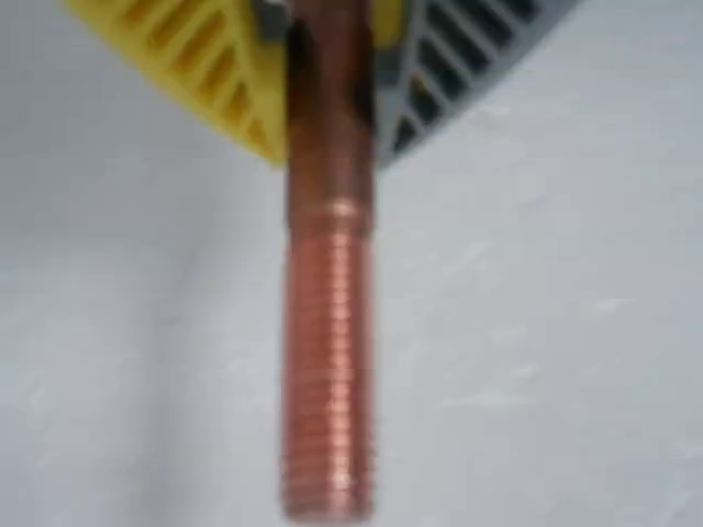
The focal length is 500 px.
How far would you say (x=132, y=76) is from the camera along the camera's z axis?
0.14 m

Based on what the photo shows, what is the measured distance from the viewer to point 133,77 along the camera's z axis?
0.14 meters

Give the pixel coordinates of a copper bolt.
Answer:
[328, 329]
